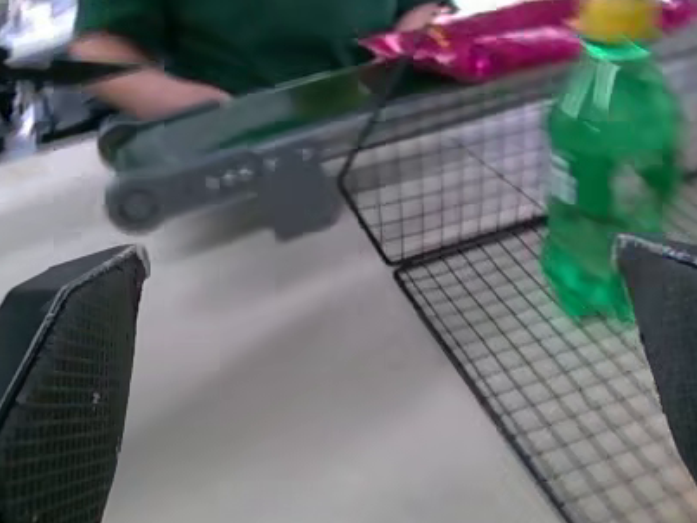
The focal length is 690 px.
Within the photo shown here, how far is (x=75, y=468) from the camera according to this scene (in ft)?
0.234

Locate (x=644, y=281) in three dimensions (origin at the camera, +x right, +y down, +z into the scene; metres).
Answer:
(0.041, 0.003, 0.096)

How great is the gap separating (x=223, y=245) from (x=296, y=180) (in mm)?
70

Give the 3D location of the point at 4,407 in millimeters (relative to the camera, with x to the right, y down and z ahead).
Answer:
(-31, 13, 60)

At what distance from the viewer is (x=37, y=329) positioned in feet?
0.224

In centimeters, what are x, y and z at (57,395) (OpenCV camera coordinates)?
(-2.9, 1.4, 6.8)

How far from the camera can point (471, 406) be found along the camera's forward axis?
0.317 m

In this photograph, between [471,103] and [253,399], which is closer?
[253,399]

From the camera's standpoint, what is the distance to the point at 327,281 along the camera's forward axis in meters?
0.409

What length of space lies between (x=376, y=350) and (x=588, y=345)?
0.343 ft

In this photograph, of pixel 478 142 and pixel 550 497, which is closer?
pixel 550 497

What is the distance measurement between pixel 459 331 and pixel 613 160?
4.60 inches

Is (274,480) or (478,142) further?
(478,142)

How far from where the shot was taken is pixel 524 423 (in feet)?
0.999

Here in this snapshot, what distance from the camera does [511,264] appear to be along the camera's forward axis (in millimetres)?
401

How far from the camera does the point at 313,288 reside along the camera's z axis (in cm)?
40.4

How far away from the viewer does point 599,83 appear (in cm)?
29.2

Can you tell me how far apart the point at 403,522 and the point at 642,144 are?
0.183 metres

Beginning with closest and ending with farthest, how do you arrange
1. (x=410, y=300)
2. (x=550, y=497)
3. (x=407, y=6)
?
(x=550, y=497)
(x=410, y=300)
(x=407, y=6)

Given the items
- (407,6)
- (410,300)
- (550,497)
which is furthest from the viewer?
(407,6)

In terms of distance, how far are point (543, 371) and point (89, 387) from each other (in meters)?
0.283

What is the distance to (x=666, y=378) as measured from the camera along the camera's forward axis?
91 mm

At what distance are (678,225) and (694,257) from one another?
0.361 metres
